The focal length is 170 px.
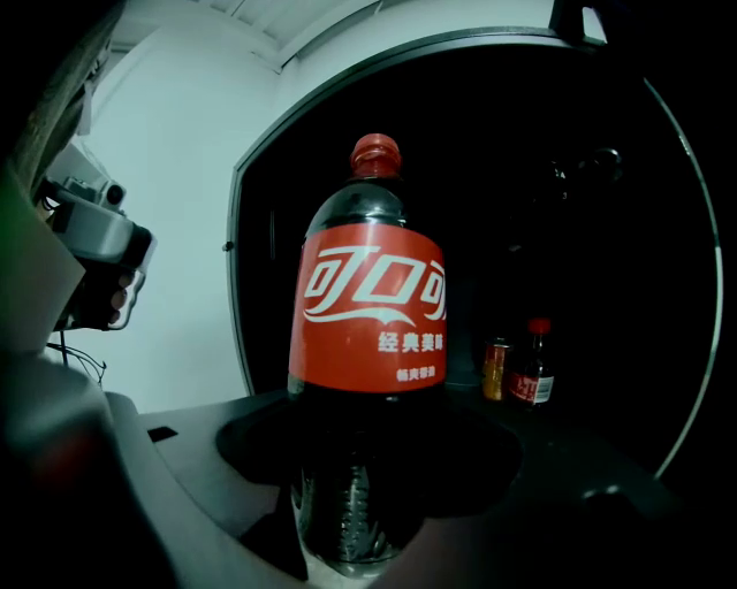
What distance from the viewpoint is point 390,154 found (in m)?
0.105

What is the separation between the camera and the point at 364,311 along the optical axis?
3.07 inches

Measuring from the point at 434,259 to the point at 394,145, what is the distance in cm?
9.4

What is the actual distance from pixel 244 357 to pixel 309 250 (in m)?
0.143

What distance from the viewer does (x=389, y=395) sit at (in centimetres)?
7.3

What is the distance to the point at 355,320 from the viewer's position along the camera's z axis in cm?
7.8

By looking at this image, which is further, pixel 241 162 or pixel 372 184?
pixel 241 162

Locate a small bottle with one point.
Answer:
[534, 364]

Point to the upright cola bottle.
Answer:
[371,334]

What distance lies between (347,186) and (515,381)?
259 millimetres

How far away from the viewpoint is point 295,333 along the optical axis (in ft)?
0.302

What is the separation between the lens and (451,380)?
1.092 ft

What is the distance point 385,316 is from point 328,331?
1.07 inches

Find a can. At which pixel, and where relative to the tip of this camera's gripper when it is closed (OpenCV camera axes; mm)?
(494, 371), offset (203, 65, 118)

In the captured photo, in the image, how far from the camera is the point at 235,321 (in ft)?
0.499

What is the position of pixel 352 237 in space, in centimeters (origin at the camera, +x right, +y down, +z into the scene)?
(-0.8, -2.9, 8.5)

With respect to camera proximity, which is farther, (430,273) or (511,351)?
(511,351)

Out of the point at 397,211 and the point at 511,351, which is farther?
the point at 511,351

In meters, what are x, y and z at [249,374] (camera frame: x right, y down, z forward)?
(-0.127, 0.084, 0.154)

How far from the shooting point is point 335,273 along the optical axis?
83 mm
